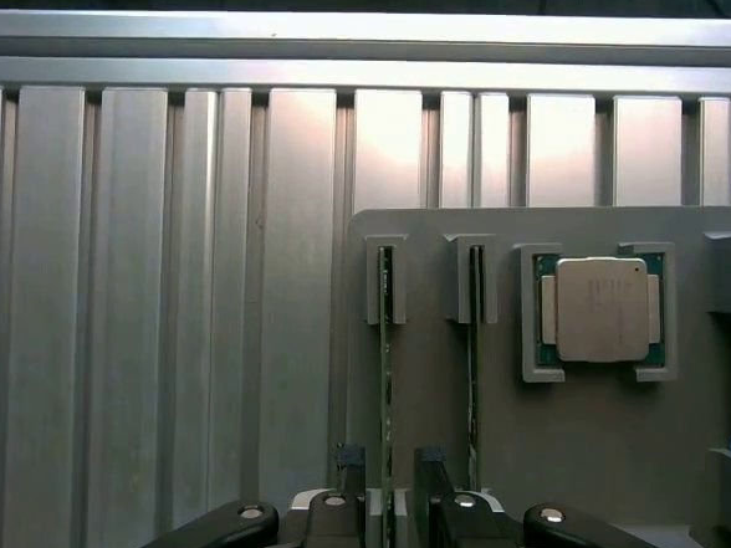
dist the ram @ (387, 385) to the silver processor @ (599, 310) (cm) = 9.3
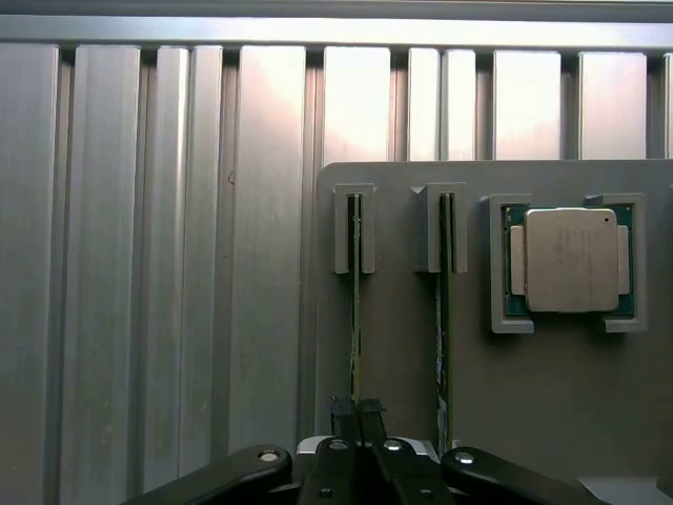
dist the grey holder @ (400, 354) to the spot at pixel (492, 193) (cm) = 8.2
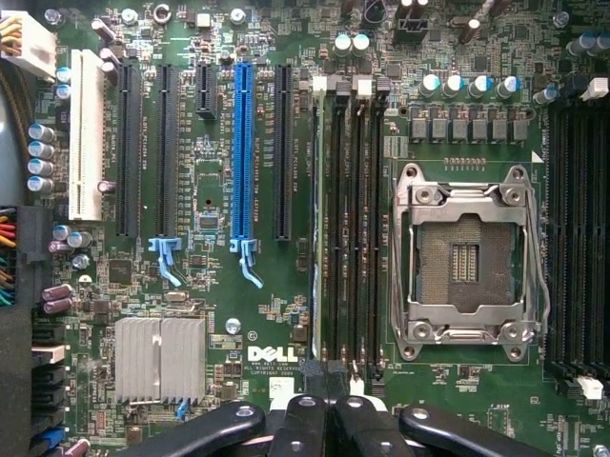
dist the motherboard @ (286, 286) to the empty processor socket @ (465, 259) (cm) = 9.5
